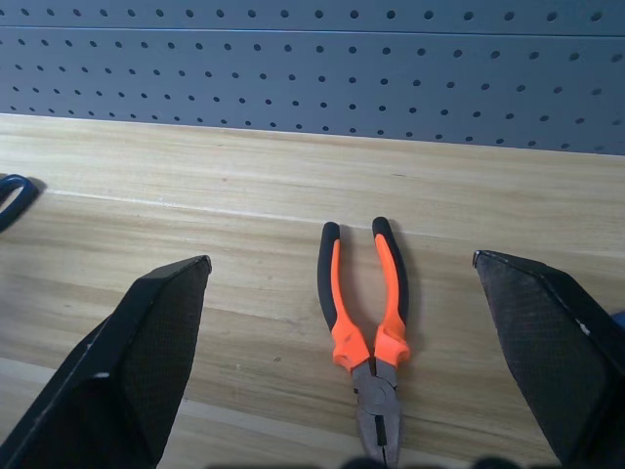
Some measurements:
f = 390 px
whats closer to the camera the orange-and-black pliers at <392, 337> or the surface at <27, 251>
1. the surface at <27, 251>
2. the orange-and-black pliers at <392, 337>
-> 2
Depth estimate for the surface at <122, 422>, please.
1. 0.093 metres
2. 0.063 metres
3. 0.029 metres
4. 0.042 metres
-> 2
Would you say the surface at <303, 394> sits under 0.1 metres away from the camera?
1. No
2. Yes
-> 1
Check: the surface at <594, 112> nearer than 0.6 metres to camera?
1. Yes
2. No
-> 1
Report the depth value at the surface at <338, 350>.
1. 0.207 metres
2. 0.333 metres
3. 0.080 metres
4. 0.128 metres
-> 1
